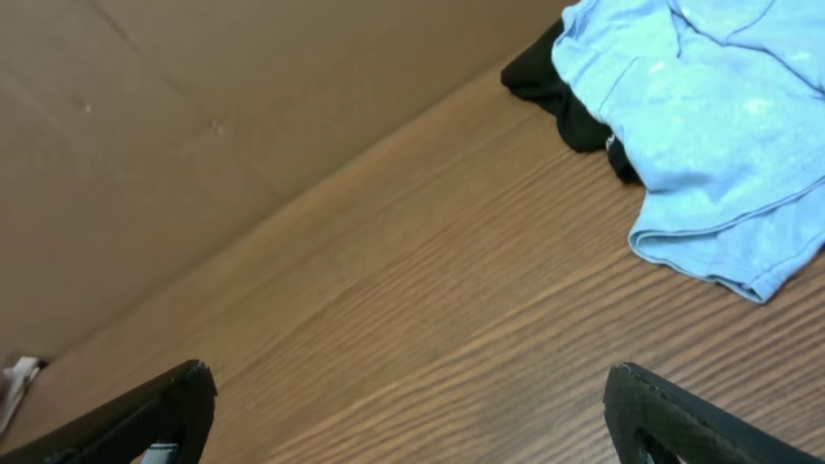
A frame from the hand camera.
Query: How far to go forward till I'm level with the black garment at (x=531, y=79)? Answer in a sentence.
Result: In the pointing direction, the distance still to close between the jaws and the black garment at (x=531, y=79) is 0.39 m.
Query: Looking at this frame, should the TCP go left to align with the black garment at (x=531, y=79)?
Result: No.
